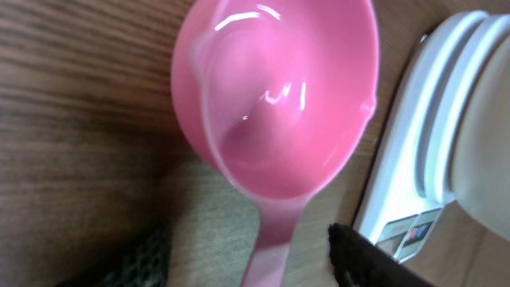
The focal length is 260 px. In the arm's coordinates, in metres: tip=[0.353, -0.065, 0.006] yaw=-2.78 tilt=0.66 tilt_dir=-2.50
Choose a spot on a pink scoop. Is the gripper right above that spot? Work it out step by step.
Pink scoop: at (280, 55)
Going straight down, the gripper lands at: (253, 235)
Error right in the picture ≈ 0.021 m
Error up in the picture ≈ 0.064 m
Picture right, in the arm's axes = (cos(yaw), sin(yaw)) = (cos(-2.78), sin(-2.78)) = (-0.935, -0.354)
Picture up, in the arm's axes = (-sin(yaw), cos(yaw)) = (0.354, -0.935)
Move = error right × picture right + error up × picture up = 0.021 × (-0.935, -0.354) + 0.064 × (0.354, -0.935) = (0.003, -0.067) m
New position = tip + move = (0.353, -0.065) + (0.003, -0.067) = (0.356, -0.132) m
Length of the move = √(0.003² + (-0.067)²) = 0.067 m
Lined up (within 0.02 m)? 0.067 ≥ 0.02, so no
